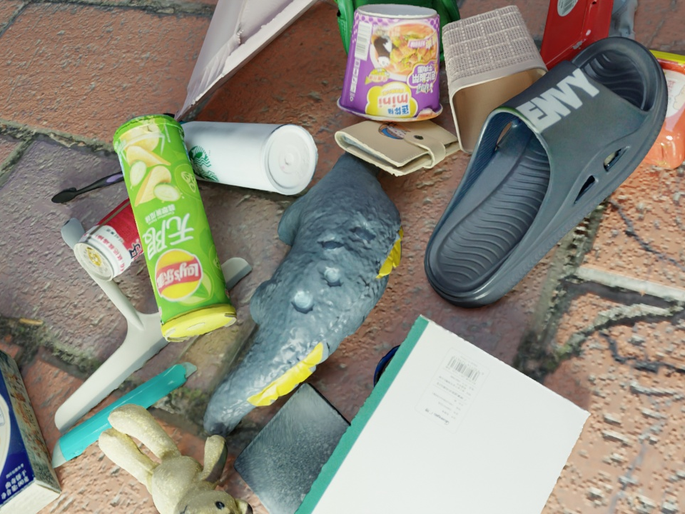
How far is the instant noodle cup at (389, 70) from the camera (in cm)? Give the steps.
Edge pixels: (389, 4), (389, 121)
Real size across the view ≈ 11.9 cm
Size in the image = 121 - 4 = 117 px
Focal length ≈ 650 px
Depth = focal length · real size / size in the image = 650 · 11.9 / 117 = 66.1 cm
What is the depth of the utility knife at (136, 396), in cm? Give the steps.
Edge pixels: (52, 458), (191, 363)
Real size across the view ≈ 16.1 cm
Size in the image = √((191 - 52)² + (458 - 363)²) = 168 px
Depth = focal length · real size / size in the image = 650 · 16.1 / 168 = 62.3 cm
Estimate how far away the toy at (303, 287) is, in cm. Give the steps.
Edge pixels: (361, 161), (224, 437)
Real size across the view ≈ 28.4 cm
Size in the image = √((361 - 224)² + (437 - 161)²) = 308 px
Depth = focal length · real size / size in the image = 650 · 28.4 / 308 = 59.9 cm
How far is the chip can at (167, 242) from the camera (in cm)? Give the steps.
Edge pixels: (140, 116), (204, 334)
Real size across the view ≈ 22.3 cm
Size in the image = √((204 - 140)² + (334 - 116)²) = 227 px
Depth = focal length · real size / size in the image = 650 · 22.3 / 227 = 63.9 cm
